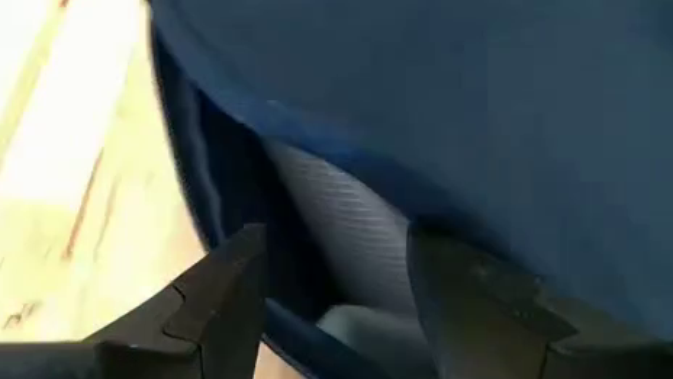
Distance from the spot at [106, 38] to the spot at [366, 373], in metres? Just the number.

0.218

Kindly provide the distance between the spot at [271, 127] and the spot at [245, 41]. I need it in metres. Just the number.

0.028

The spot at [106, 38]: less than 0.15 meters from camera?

No

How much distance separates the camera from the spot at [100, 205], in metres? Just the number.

0.218

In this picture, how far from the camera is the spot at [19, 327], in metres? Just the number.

0.202

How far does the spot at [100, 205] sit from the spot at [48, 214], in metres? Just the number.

0.025

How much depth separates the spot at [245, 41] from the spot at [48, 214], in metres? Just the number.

0.089

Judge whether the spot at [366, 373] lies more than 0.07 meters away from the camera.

Yes

